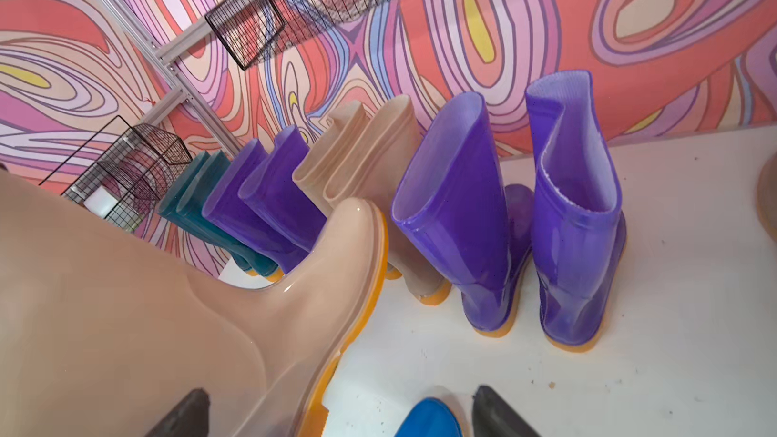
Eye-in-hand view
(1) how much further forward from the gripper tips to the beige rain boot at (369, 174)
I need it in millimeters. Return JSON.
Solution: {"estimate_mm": 297}
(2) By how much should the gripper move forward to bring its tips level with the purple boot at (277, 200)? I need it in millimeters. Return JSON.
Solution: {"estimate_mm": 398}
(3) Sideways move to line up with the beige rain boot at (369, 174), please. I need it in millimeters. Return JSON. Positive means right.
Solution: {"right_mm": 28}
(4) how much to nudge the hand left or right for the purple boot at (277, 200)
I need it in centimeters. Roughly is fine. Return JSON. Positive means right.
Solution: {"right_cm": -11}
